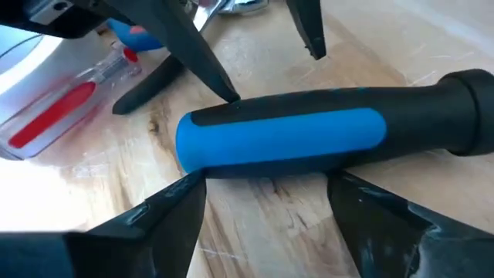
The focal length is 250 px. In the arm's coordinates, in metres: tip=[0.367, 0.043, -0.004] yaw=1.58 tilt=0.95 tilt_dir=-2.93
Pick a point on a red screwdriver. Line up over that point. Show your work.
Red screwdriver: at (58, 116)
Where the gripper would land: (268, 181)
Error right in the image: about -0.120 m
Error up in the image: about 0.046 m
Image right, in the arm's axes = (cos(yaw), sin(yaw)) = (cos(1.58), sin(1.58)) = (-0.009, 1.000)
Image up, in the arm's axes = (-sin(yaw), cos(yaw)) = (-1.000, -0.009)
Move = error right * image right + error up * image up = -0.120 * (-0.009, 1.000) + 0.046 * (-1.000, -0.009) = (-0.045, -0.120) m
Target = tip + move = (0.367, 0.043) + (-0.045, -0.120) = (0.322, -0.077) m
Length of the move = sqrt((-0.045)^2 + (-0.120)^2) = 0.128 m
Lined up already (within 0.02 m)? 0.128 >= 0.02, so no
